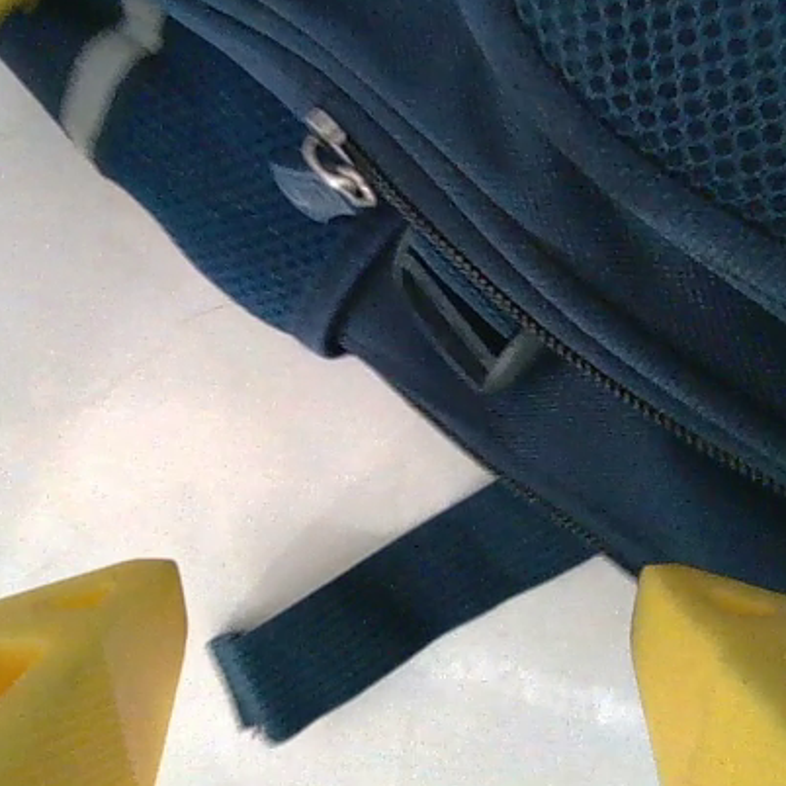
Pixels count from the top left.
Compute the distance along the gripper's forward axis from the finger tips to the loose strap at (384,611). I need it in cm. 6.6 centimetres
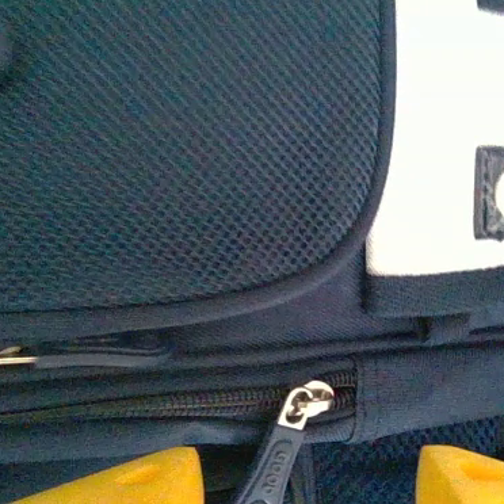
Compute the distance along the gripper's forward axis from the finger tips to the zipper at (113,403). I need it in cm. 2.4 centimetres
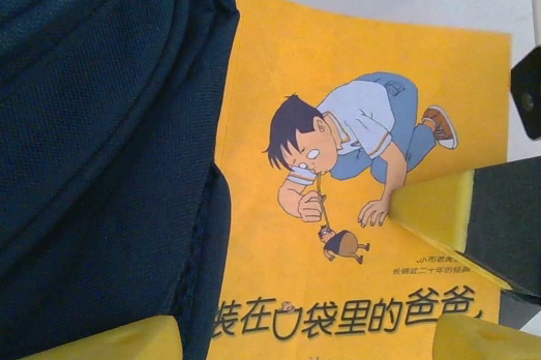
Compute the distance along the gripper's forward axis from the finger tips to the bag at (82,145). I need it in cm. 2.0 centimetres
